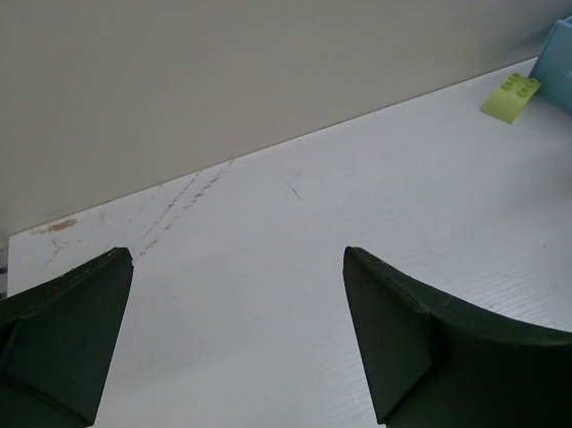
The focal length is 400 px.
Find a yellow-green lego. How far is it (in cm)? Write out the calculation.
Position in the image: (505, 104)
Edges: (495, 117), (525, 77)
Size in pixels = sqrt((525 - 495)**2 + (117 - 77)**2) = 50 px
True size ~ 5.1 cm
Depth = focal length * true size / size in pixels = 400 * 5.1 / 50 = 40.8 cm
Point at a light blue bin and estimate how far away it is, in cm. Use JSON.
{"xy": [553, 69], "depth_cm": 38.9}
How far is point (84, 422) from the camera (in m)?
0.110
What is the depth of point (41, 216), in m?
0.403
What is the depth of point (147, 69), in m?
0.308
